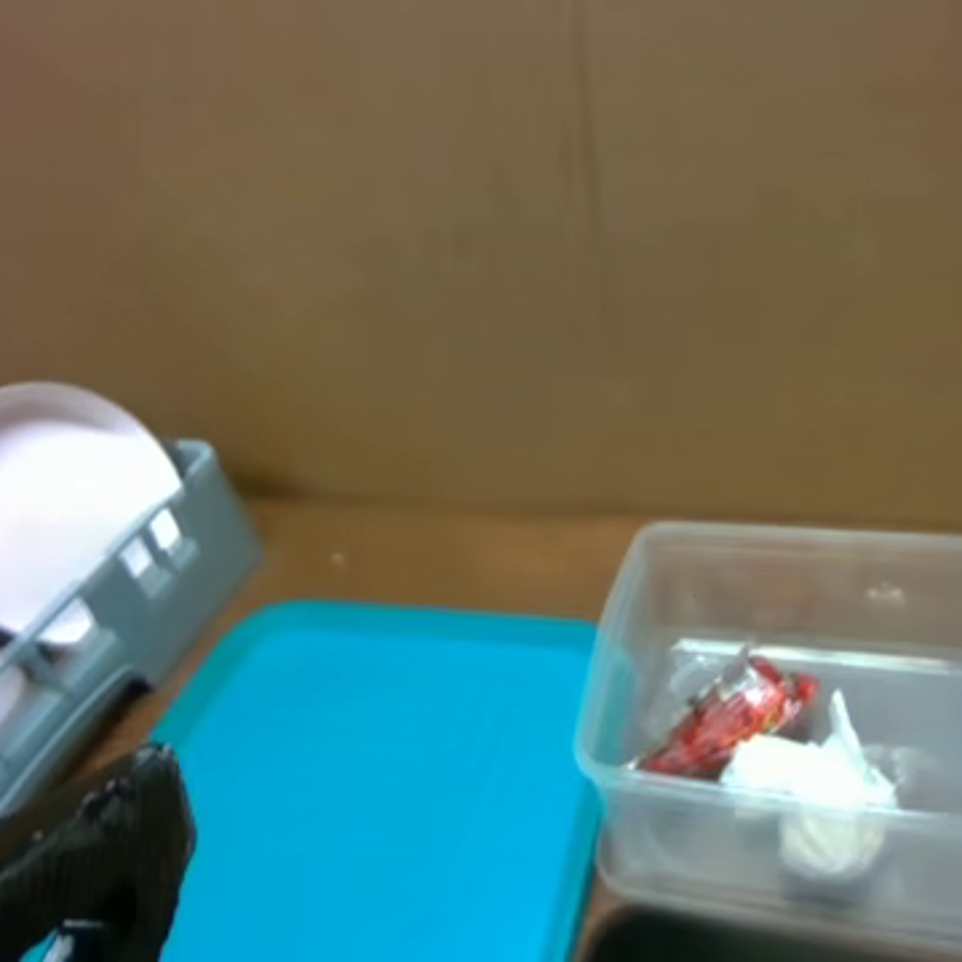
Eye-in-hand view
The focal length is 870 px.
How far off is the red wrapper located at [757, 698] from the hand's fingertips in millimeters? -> ~444 millimeters
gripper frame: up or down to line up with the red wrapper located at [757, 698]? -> down
